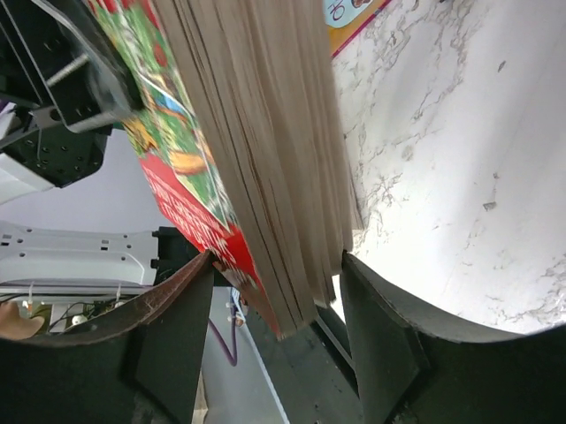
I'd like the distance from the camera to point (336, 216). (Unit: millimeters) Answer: 110 mm.
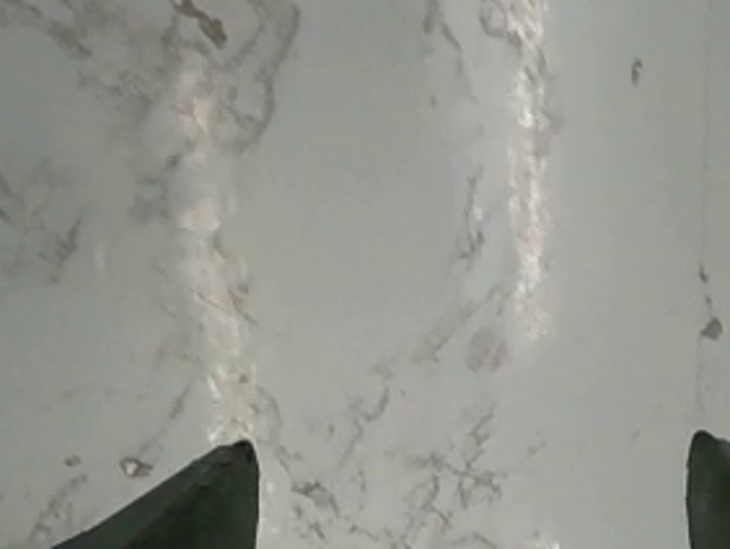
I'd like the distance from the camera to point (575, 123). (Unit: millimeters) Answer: 268 mm.
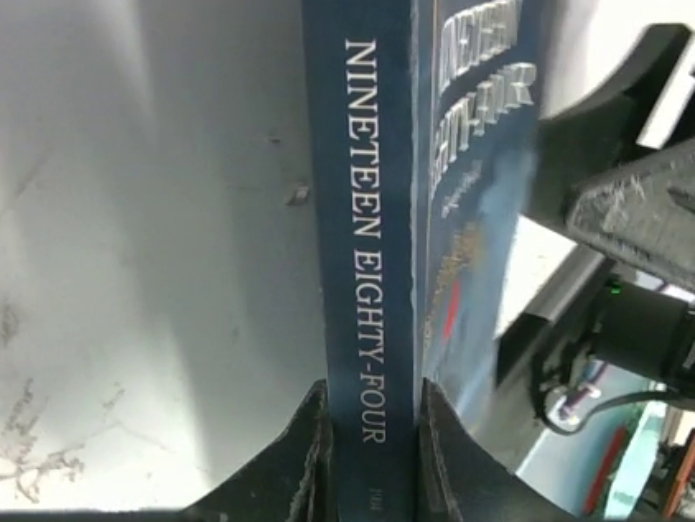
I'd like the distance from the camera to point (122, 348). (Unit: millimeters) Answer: 150 mm.
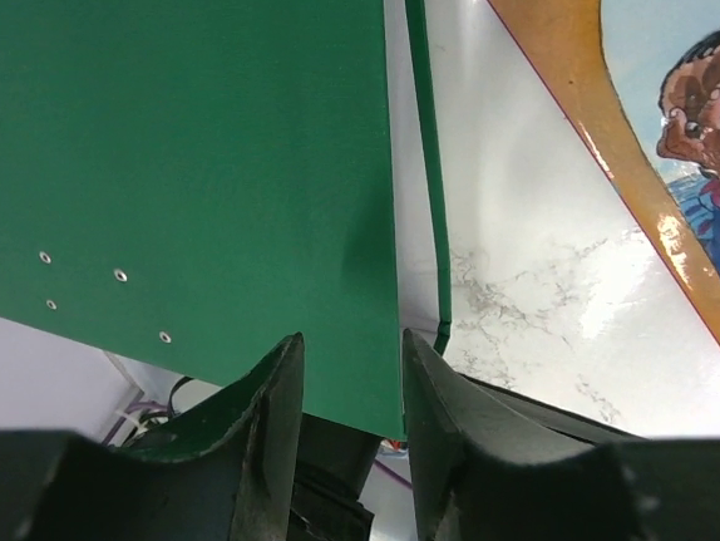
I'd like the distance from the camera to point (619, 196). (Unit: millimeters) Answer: 166 mm.
